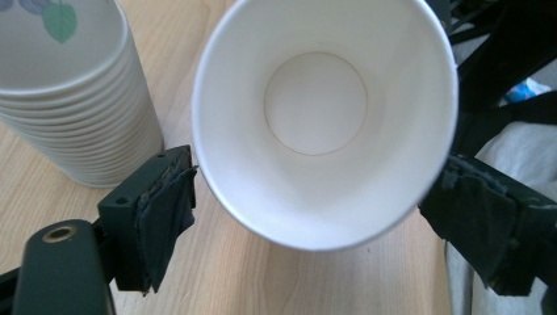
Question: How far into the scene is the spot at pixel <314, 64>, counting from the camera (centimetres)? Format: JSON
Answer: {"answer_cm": 10.5}

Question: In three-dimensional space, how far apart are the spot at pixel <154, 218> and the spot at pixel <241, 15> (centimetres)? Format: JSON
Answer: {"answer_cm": 6.4}

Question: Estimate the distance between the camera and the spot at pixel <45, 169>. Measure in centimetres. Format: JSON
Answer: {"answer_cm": 19.6}

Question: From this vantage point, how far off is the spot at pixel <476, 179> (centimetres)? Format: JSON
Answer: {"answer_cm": 7.9}

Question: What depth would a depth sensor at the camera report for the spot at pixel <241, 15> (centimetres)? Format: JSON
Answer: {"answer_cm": 8.7}

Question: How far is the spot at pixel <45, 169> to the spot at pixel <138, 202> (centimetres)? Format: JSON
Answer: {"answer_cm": 18.1}

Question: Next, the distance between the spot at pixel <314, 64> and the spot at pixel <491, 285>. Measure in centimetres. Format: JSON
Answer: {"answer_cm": 8.6}

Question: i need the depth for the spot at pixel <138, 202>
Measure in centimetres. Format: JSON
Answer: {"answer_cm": 6.9}

